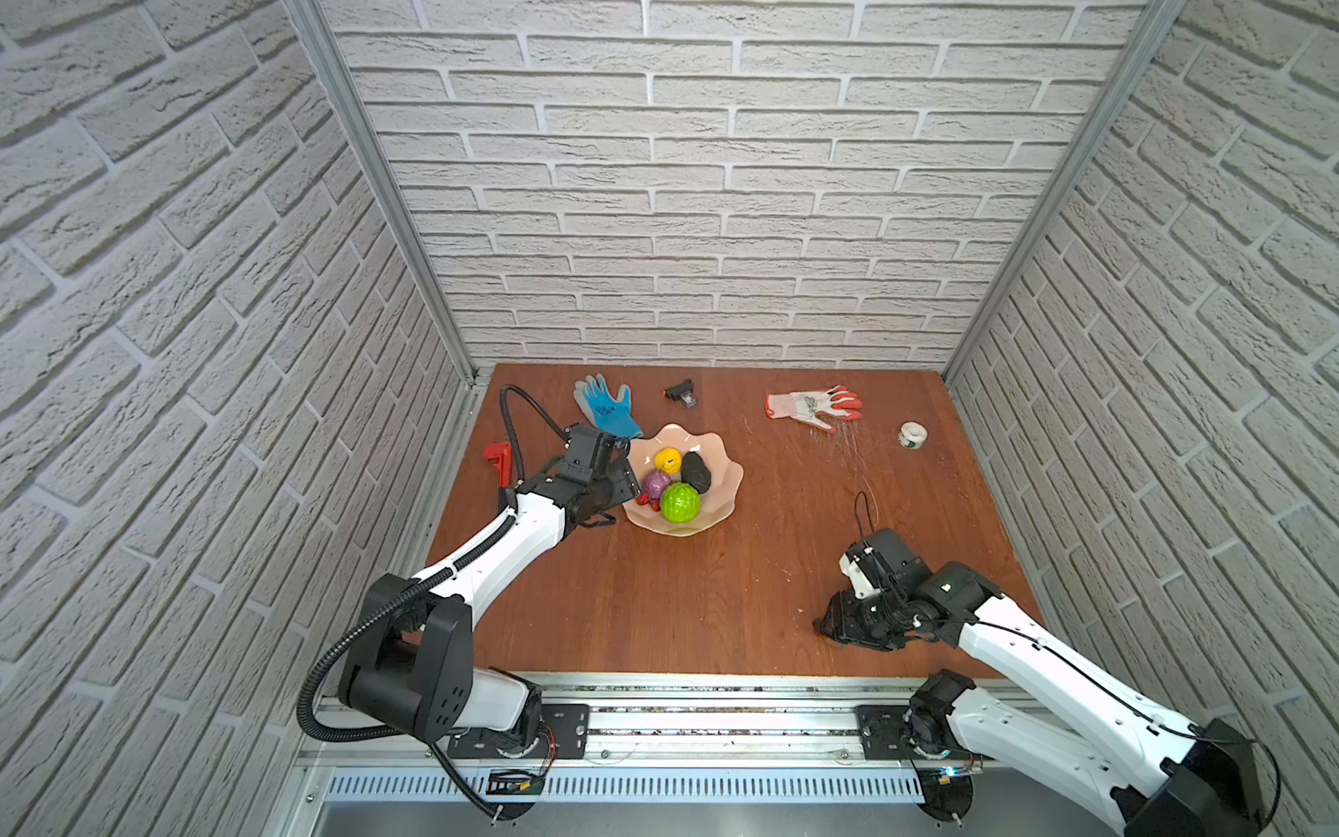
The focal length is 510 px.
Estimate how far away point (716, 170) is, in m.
0.908
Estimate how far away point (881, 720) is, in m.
0.760
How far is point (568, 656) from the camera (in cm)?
82.7
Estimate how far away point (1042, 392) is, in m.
0.968
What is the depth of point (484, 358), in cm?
124.7
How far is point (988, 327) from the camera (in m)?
1.141
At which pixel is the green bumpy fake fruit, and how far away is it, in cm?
(681, 502), 92.3 cm
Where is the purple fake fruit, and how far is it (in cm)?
(656, 481), 98.1 cm
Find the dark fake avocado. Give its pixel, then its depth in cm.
(694, 473), 98.8 cm
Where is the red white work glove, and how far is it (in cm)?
(814, 406), 118.1 cm
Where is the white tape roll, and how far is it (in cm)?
(911, 435), 110.6 cm
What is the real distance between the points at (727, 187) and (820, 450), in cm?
56.8
